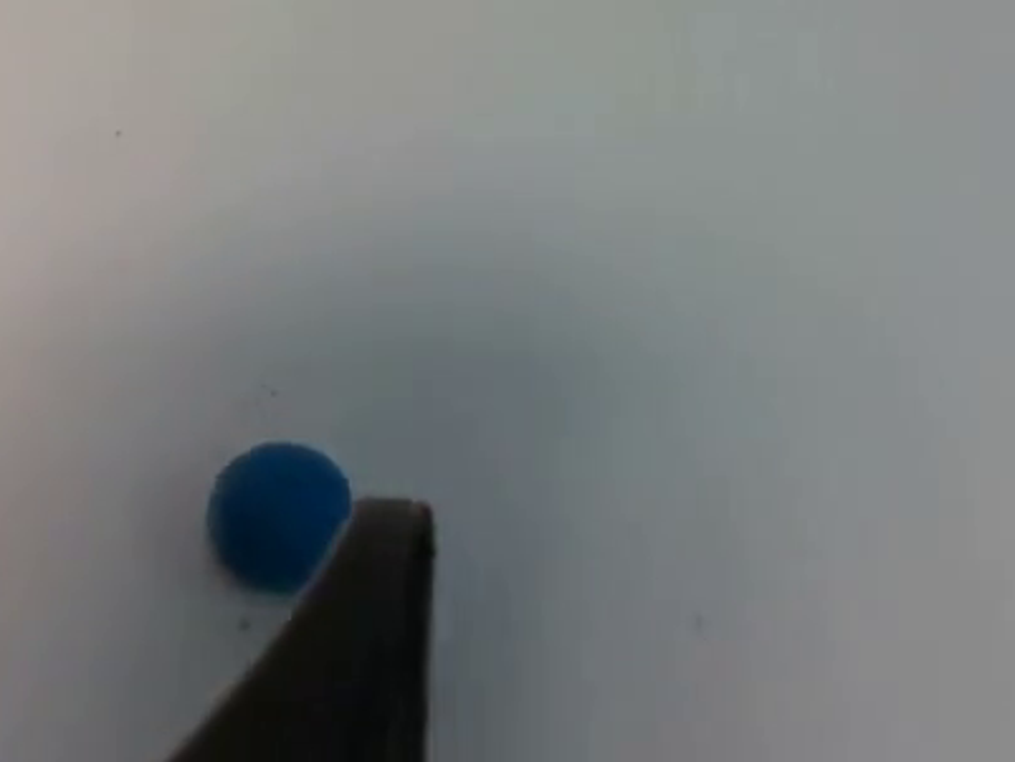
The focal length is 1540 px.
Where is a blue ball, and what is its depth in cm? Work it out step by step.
Pixel: (282, 502)
Edges: (236, 575), (311, 449)
Span in the image = √((311 − 236)² + (575 − 449)²) = 147 px
Real span ≈ 4.3 cm
Depth = focal length × real span ÷ span in the image = 1540 × 4.3 ÷ 147 = 45.0 cm
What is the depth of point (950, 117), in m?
0.587
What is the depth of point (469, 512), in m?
0.497
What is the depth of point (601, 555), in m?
0.487
